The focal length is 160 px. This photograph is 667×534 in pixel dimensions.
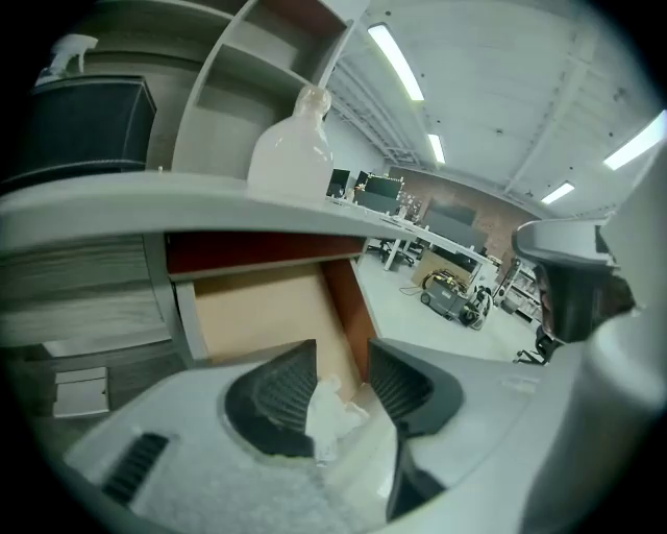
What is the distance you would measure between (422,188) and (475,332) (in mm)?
4194

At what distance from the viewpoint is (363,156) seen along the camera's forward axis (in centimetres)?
381.0

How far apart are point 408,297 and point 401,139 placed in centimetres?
377.7

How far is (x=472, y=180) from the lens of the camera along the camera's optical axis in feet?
10.407

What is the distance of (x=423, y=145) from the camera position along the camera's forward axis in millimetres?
3086

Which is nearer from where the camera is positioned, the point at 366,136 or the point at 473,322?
the point at 473,322

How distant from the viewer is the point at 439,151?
99.60 inches

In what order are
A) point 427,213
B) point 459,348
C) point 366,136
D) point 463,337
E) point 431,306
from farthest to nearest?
point 366,136, point 427,213, point 431,306, point 463,337, point 459,348

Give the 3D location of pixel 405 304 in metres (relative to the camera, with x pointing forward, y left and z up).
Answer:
(1.564, -0.739, -0.407)

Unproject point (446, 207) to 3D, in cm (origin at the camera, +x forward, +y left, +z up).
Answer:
(171.4, -141.8, 75.6)

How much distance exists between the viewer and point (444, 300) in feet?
4.811

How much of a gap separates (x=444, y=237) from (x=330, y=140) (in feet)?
10.325

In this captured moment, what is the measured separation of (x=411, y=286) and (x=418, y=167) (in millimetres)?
4120

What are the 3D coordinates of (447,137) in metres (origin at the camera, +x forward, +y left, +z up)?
(2.311, -2.319, 2.683)

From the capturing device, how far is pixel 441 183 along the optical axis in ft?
12.209

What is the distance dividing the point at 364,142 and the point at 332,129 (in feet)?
3.655

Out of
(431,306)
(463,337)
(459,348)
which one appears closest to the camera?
(459,348)

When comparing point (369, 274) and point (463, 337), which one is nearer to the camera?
point (463, 337)

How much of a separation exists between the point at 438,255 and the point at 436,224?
0.415 meters

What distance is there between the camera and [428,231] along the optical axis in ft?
6.029

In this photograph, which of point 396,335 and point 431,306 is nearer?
point 396,335

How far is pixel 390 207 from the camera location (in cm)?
212.0

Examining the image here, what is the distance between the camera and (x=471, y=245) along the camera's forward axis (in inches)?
59.33
